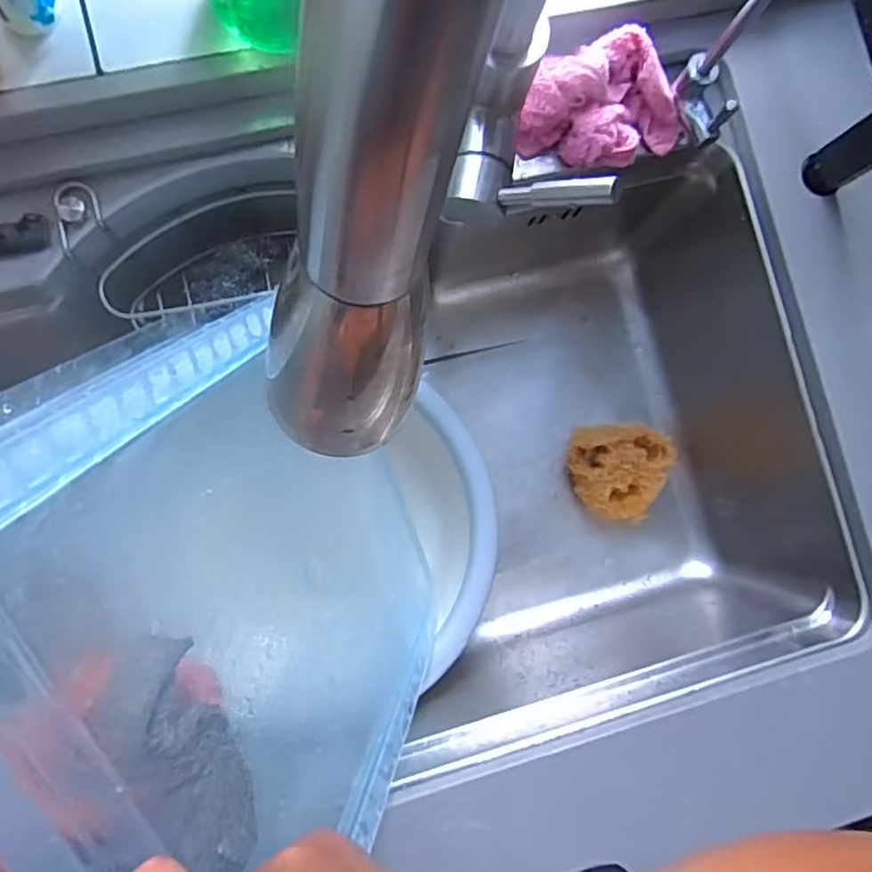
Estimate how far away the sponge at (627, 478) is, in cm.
64.4
